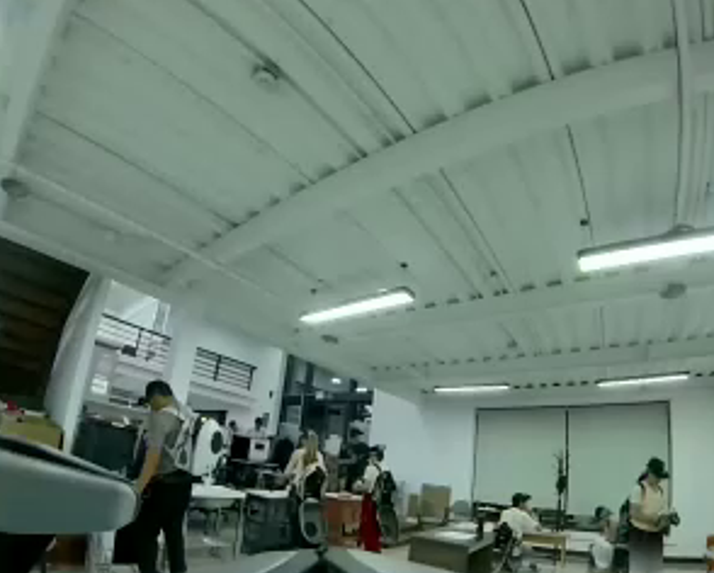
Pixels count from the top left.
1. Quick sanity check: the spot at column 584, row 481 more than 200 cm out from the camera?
Yes
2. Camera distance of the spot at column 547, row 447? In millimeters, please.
4522 mm
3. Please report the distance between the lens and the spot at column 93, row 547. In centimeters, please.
195.5 cm
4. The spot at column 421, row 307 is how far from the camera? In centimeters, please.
367.6 cm
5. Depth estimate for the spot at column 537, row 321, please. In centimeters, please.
369.0 cm
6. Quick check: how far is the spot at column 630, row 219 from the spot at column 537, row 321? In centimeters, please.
175.5 cm
